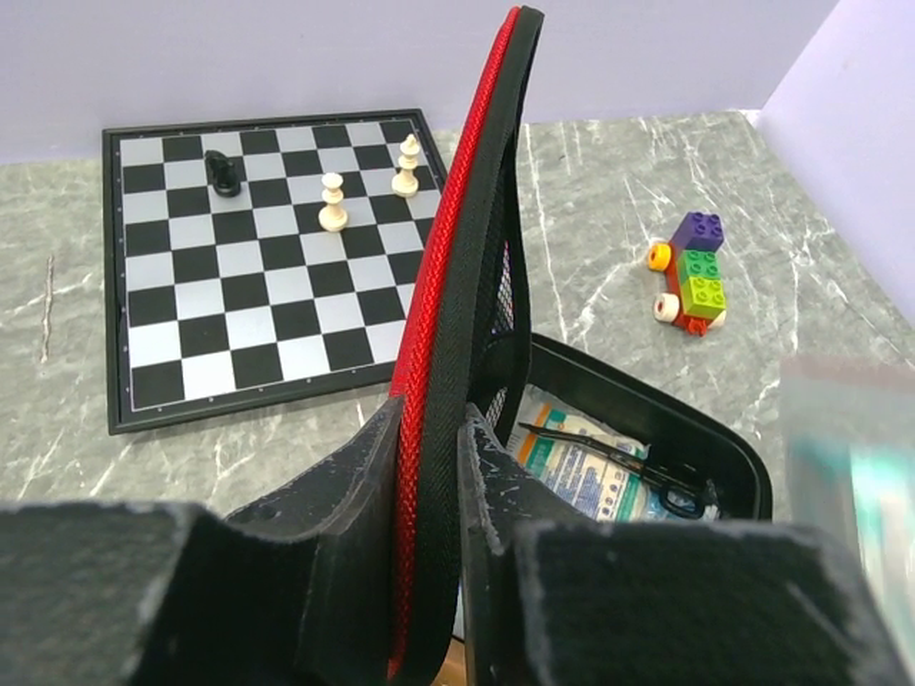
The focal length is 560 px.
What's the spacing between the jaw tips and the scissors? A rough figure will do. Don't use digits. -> three hundred twenty millimetres
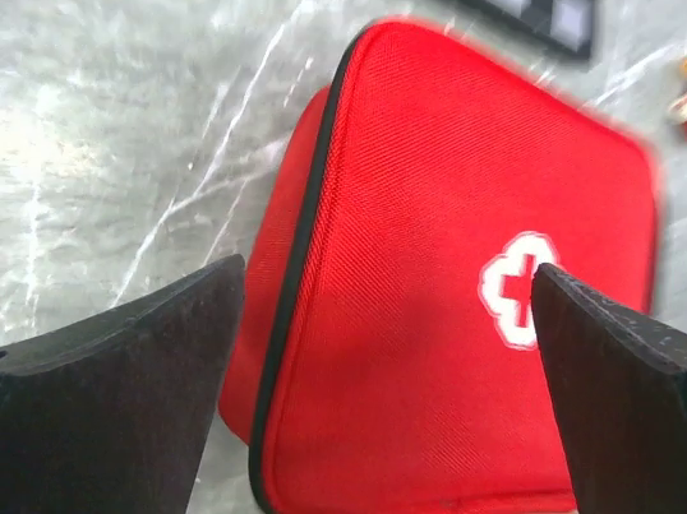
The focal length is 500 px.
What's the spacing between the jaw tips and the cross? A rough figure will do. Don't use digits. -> one hundred twenty-six millimetres
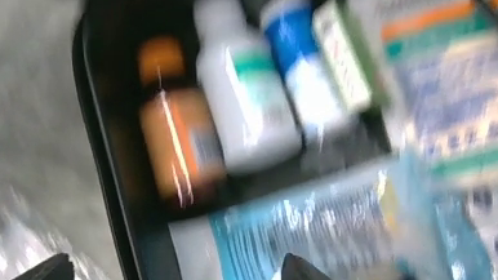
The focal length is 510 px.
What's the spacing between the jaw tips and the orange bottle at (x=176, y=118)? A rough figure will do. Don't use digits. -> one hundred thirty-two millimetres
